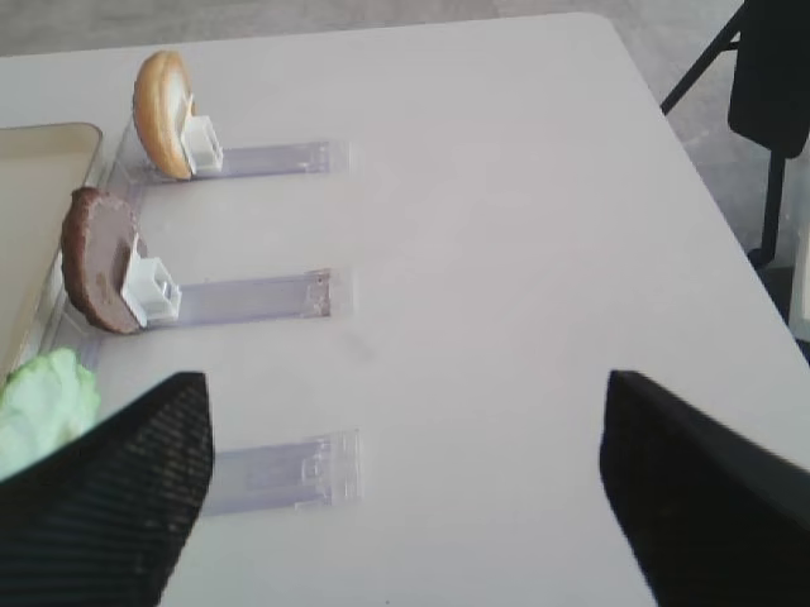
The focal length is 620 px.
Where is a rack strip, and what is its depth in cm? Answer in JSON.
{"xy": [285, 472], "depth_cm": 34.1}
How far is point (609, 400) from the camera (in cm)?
11.8
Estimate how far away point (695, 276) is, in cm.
42.3
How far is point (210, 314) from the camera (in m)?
0.413
